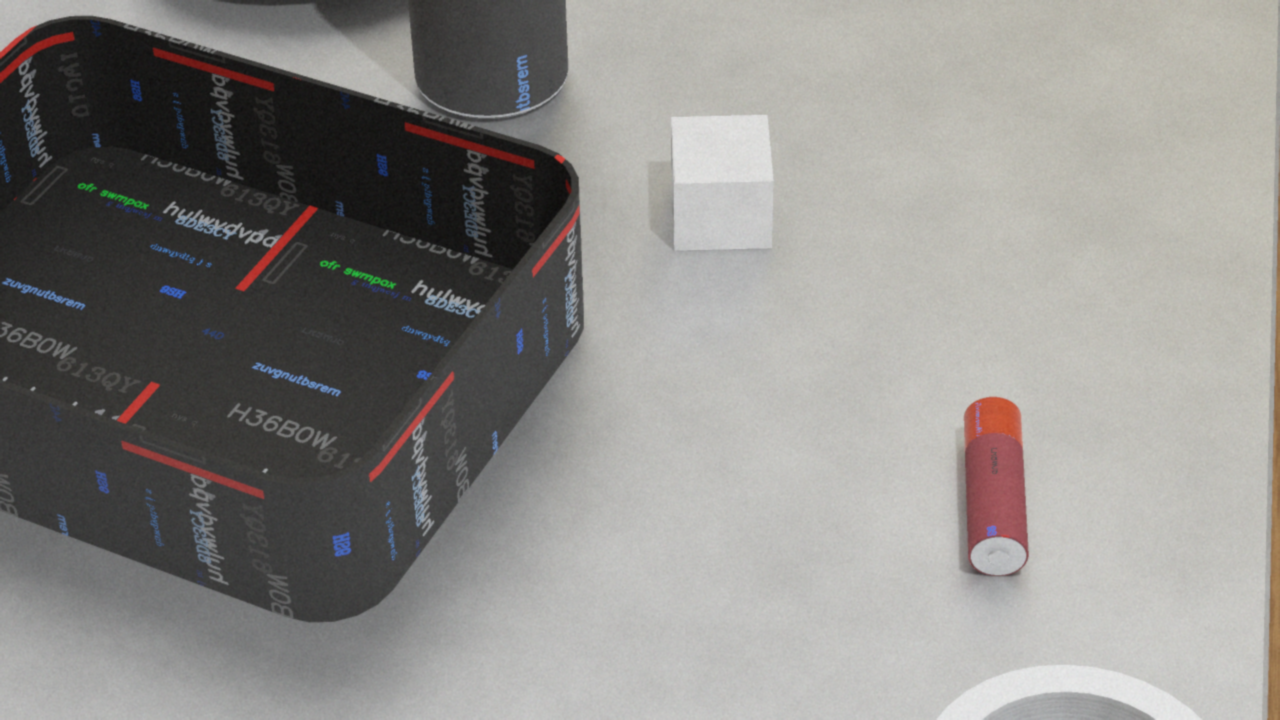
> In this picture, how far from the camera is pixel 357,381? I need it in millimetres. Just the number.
1022
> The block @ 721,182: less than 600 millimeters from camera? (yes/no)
no
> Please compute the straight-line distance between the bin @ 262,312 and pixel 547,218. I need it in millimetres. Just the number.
117
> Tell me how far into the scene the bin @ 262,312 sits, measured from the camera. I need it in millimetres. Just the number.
1051
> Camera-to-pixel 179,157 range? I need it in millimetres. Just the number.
1117
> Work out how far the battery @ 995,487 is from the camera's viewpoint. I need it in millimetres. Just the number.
951
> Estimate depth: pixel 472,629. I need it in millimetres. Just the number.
933
